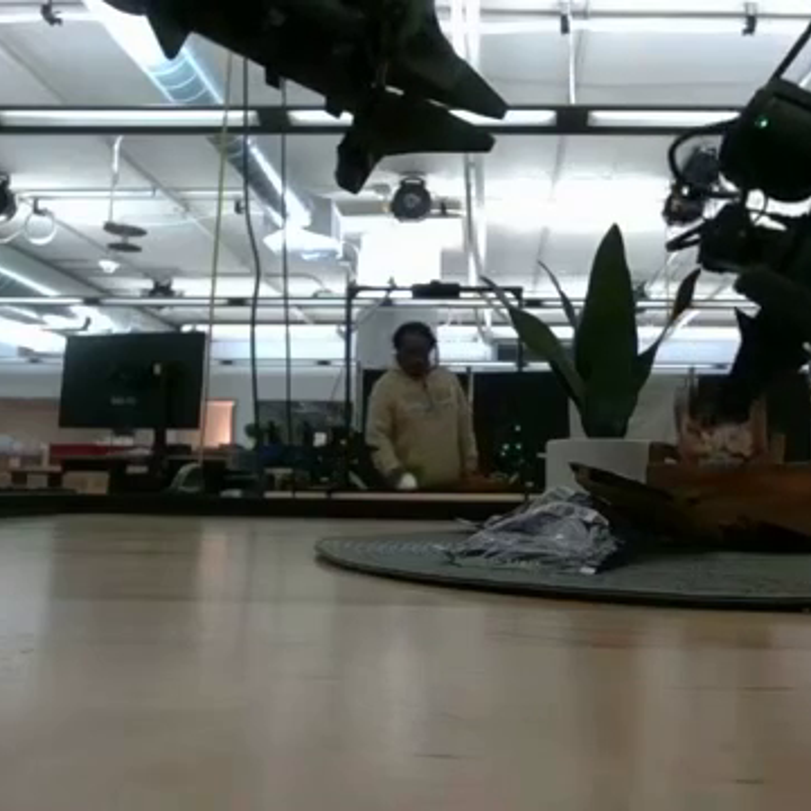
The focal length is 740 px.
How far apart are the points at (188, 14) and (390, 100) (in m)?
0.128
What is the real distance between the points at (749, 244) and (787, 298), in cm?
7.7
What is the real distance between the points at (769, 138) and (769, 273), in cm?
12.8
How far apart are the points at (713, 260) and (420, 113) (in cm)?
22.7
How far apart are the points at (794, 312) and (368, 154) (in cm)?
30.5
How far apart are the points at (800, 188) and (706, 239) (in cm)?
8.9
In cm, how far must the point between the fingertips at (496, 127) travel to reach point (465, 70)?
4.0
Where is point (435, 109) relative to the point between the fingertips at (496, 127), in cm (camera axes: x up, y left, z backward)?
1.8, 4.0, -1.7
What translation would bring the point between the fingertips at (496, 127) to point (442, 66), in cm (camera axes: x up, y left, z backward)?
2.5, 3.3, 2.9
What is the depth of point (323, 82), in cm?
44.6
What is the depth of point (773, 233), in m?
0.508
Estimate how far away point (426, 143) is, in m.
0.472
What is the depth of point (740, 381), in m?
0.529
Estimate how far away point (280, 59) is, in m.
0.443
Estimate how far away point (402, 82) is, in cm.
42.8
